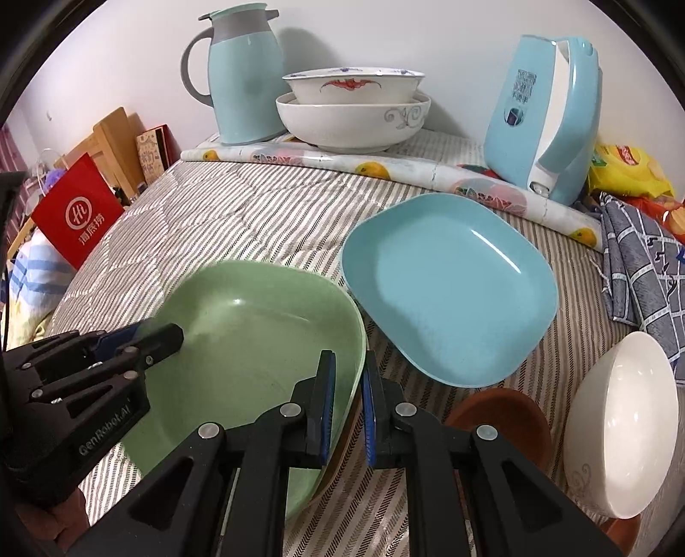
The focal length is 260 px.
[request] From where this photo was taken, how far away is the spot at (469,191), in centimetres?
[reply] The camera is 22.6 centimetres from the spot at (469,191).
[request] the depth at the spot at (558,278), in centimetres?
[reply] 18.5 centimetres.
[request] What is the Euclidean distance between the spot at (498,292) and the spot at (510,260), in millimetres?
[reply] ~32 millimetres
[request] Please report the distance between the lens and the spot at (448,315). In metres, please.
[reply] I'd say 0.167 metres.
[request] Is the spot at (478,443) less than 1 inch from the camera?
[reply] no
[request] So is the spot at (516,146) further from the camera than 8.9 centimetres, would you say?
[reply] yes
